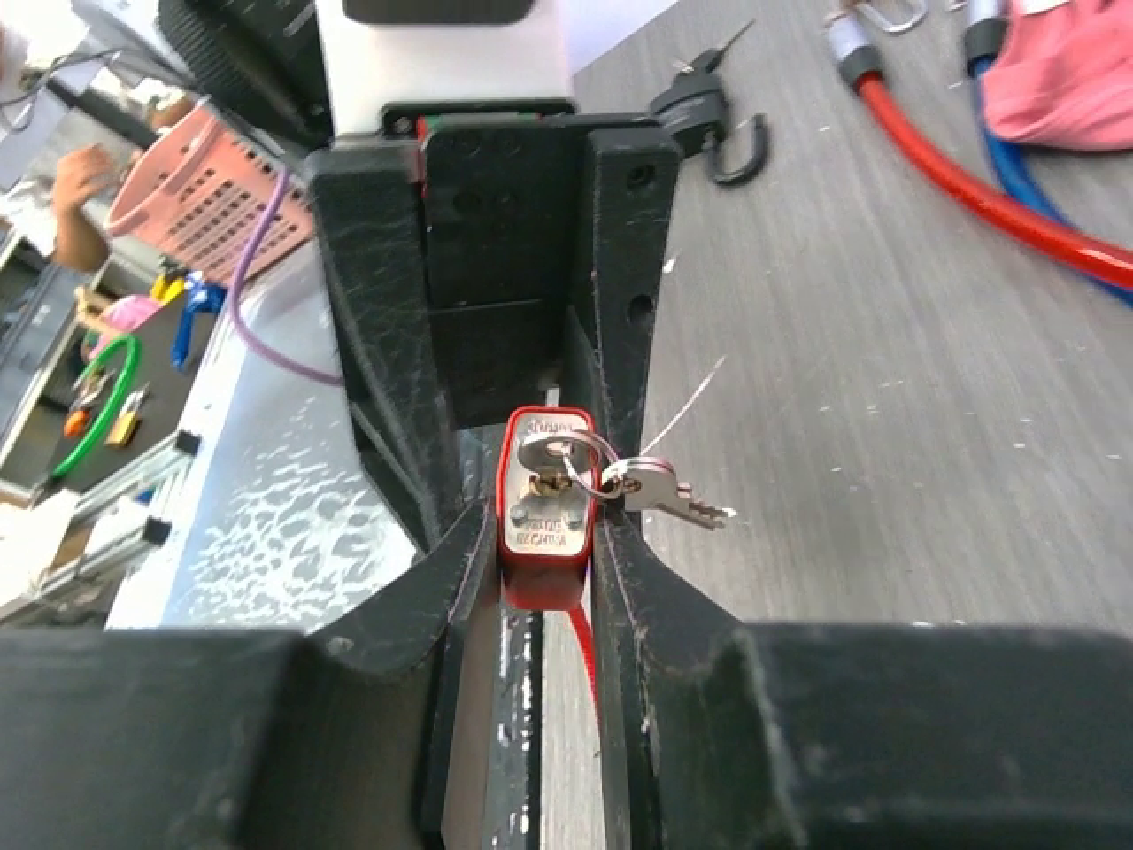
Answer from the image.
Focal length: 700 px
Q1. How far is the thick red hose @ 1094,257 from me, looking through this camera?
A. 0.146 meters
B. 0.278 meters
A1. B.

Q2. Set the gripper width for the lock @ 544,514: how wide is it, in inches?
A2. 0.7 inches.

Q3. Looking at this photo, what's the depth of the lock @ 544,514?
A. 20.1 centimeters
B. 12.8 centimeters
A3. B.

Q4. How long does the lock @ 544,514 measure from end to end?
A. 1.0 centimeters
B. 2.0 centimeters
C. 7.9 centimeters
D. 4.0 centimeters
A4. D.

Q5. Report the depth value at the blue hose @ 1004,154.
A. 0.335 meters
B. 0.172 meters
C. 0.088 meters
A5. A.

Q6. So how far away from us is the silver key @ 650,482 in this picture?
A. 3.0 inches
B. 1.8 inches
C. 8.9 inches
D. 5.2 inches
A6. D.

